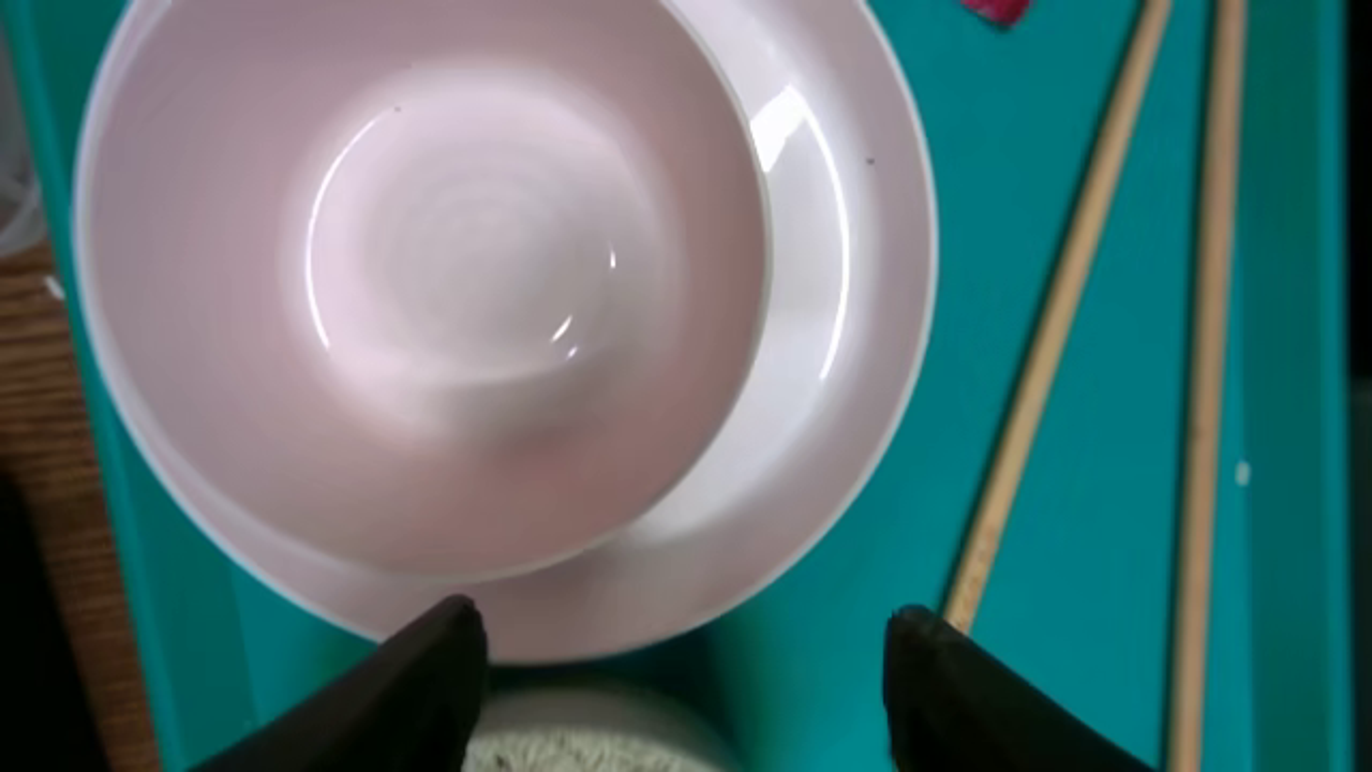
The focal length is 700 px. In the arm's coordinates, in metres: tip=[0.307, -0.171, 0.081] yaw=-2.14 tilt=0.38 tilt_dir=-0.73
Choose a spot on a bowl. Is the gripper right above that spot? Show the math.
Bowl: at (421, 206)
Spot straight below the gripper: (663, 503)
Offset right in the picture: about -0.057 m
Offset up in the picture: about 0.070 m
Picture right, in the arm's axes = (cos(yaw), sin(yaw)) = (cos(-2.14), sin(-2.14)) = (-0.539, -0.842)
Picture up, in the arm's axes = (-sin(yaw), cos(yaw)) = (0.842, -0.539)
Move = offset right * picture right + offset up * picture up = -0.057 * (-0.539, -0.842) + 0.070 * (0.842, -0.539) = (0.090, 0.010) m
Goal = tip + move = (0.307, -0.171) + (0.090, 0.010) = (0.397, -0.161) m
Distance to move = sqrt(0.090^2 + 0.010^2) = 0.091 m
Lined up (within 0.02 m)? 0.091 >= 0.02, so no
